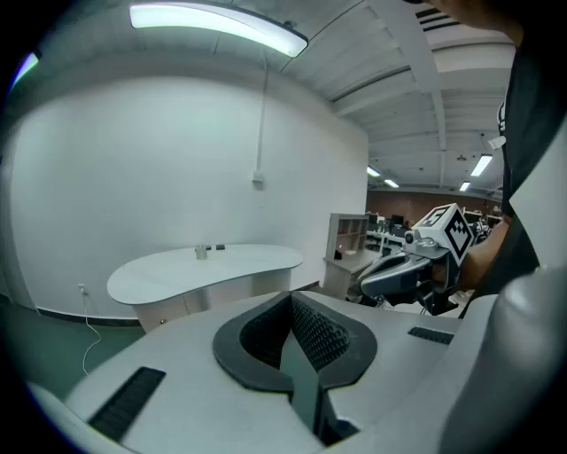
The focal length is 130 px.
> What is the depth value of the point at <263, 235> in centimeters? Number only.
125.8
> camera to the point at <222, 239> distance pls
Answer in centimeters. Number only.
106.4
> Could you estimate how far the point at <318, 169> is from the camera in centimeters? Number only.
145.9
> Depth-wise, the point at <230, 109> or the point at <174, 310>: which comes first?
point at <174, 310>
